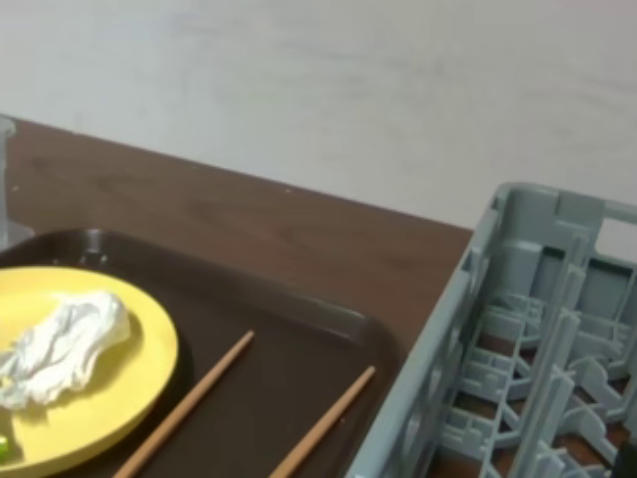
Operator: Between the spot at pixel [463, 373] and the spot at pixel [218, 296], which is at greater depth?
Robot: Probably the spot at pixel [218, 296].
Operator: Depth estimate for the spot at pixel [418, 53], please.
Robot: Around 0.569 metres.
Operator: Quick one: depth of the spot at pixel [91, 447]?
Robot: Around 0.300 metres.
